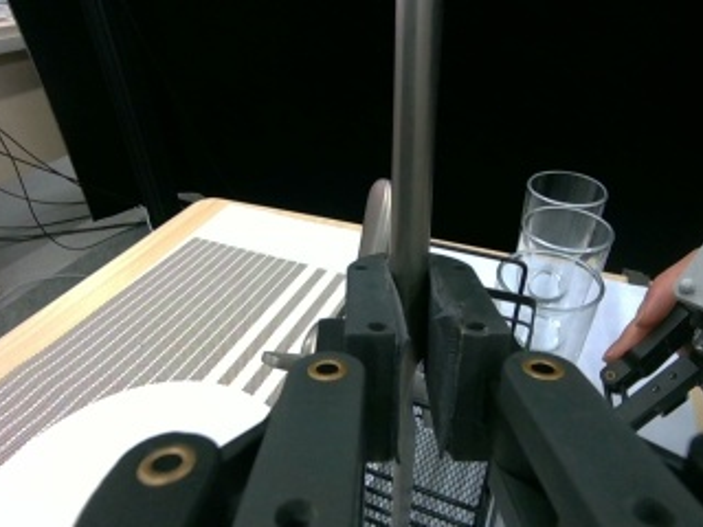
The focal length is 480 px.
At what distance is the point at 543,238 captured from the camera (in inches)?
14.29

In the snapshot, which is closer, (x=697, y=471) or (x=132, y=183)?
(x=697, y=471)

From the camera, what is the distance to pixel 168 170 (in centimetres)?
156.1

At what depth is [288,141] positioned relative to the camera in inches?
52.89

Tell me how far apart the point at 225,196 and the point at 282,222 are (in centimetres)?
105.8

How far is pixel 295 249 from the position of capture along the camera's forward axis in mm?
525

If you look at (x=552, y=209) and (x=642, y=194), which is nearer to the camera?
(x=552, y=209)

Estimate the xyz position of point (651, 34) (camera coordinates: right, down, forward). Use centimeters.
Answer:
(55.8, -42.7, 86.0)

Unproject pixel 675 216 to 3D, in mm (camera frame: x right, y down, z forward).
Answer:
(703, -102, 1000)

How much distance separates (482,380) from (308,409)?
31 mm

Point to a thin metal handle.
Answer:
(414, 132)

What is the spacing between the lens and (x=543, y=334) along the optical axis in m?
0.279

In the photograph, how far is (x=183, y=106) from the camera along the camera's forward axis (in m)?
1.423

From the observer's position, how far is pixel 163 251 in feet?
1.769

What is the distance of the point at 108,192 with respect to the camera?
1.586m

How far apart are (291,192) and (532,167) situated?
2.279 feet

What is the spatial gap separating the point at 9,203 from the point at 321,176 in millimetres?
1613

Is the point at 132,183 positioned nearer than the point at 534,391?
No
